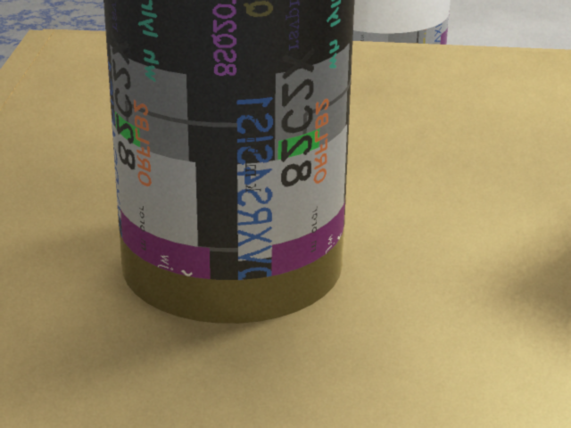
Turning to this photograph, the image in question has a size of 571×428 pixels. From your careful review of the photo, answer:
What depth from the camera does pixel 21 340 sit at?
1.077ft

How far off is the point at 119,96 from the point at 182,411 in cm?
8.7

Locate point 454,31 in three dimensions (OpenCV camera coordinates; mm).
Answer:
(149, -161, 1029)

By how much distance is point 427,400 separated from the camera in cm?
30.7

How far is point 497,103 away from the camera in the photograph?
1.551 ft

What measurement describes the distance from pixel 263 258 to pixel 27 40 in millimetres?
243

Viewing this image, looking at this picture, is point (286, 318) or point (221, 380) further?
point (286, 318)

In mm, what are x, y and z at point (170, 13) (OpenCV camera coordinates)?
(-29, -50, 293)

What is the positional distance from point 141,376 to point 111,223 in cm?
8.4

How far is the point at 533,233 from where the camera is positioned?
0.384 metres

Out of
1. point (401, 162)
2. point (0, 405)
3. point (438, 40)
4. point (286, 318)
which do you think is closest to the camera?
point (0, 405)

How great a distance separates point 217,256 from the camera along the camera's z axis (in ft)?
1.067

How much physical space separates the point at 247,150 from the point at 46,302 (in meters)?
0.082

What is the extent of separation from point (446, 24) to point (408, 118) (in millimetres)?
187

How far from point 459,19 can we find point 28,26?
2.789 metres

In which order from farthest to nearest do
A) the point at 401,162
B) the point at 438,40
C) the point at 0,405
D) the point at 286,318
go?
the point at 438,40, the point at 401,162, the point at 286,318, the point at 0,405

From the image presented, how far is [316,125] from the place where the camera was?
0.316 m

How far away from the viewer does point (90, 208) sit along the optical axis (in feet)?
1.293

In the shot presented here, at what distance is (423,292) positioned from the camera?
35.2 centimetres

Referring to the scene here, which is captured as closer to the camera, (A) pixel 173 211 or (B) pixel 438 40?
(A) pixel 173 211

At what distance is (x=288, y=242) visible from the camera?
328 millimetres

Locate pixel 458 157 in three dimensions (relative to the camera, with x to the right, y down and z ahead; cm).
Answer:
(6.4, -2.1, 43.1)
